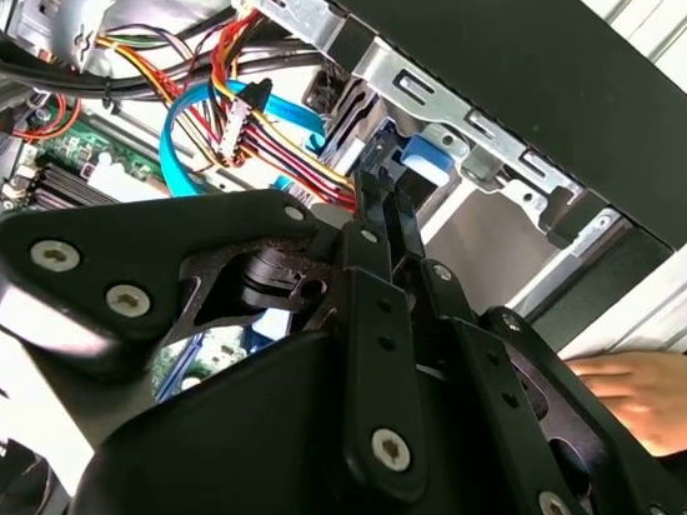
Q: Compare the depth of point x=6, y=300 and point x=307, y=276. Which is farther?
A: point x=307, y=276
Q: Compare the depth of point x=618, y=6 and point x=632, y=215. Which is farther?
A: point x=618, y=6
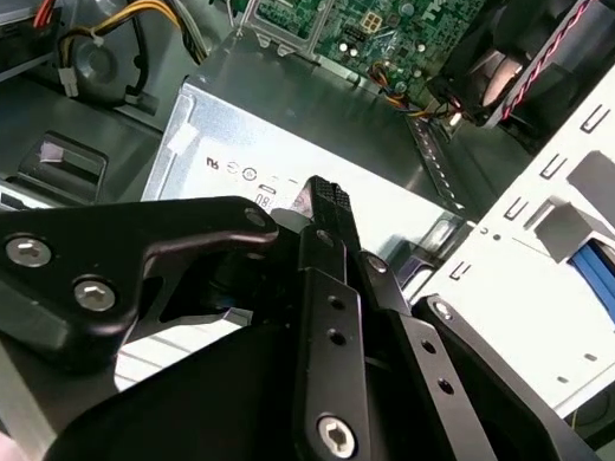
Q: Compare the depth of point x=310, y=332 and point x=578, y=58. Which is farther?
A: point x=578, y=58
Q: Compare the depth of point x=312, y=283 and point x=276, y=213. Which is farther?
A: point x=276, y=213
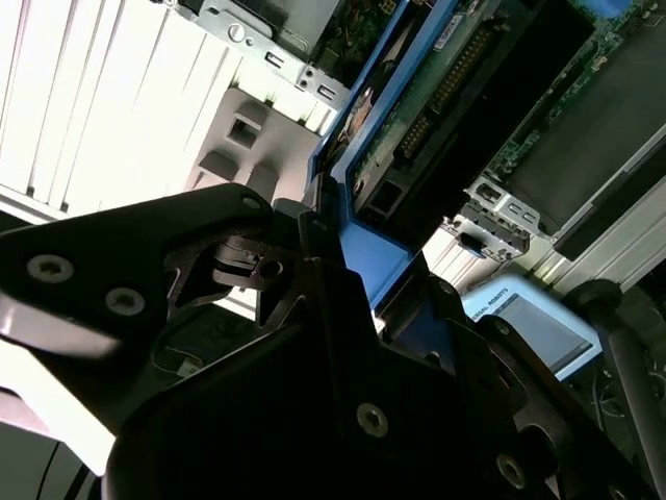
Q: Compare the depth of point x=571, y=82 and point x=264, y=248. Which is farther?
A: point x=571, y=82
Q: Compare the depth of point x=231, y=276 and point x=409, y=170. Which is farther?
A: point x=409, y=170
